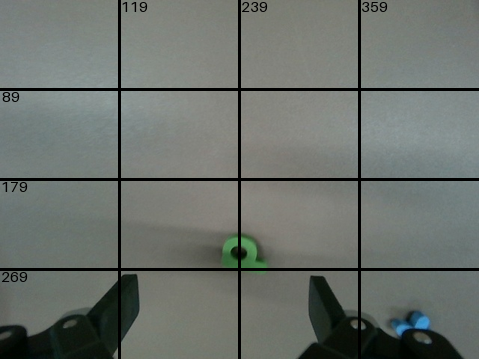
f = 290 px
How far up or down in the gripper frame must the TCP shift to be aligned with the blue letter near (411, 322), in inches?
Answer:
Roughly 1.7 inches down.
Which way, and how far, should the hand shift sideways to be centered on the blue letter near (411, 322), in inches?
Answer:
5.2 inches right, approximately.
